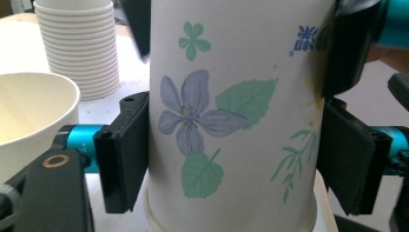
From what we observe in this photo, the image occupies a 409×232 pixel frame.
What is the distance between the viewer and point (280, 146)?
0.069 m

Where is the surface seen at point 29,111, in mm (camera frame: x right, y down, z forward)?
(-116, -3, 169)

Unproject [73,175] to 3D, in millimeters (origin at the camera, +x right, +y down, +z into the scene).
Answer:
(-31, 14, 61)

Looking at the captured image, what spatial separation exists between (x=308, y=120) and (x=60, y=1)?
24.1 cm

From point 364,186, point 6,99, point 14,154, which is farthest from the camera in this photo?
point 6,99

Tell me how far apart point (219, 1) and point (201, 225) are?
62 mm

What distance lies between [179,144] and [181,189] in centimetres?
1.4

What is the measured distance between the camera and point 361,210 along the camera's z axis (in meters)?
0.073

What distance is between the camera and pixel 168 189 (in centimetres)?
8.1

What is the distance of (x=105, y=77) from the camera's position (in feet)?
0.913

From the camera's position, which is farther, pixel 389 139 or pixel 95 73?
pixel 95 73

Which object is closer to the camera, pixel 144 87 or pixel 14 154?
pixel 14 154

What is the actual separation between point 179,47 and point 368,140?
5.5 centimetres

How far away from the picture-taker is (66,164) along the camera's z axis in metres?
0.065

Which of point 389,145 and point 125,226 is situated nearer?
point 389,145

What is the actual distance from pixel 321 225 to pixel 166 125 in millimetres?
162

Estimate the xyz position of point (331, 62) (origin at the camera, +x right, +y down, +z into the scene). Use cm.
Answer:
(3.2, -1.3, 6.4)

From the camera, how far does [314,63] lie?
2.50 inches

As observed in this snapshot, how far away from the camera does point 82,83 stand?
26.7cm

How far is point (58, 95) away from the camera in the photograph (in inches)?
6.42

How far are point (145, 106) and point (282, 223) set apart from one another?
57mm

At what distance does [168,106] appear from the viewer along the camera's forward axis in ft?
0.237

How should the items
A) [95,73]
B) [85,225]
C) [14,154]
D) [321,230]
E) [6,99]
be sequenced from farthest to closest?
[95,73]
[321,230]
[6,99]
[14,154]
[85,225]
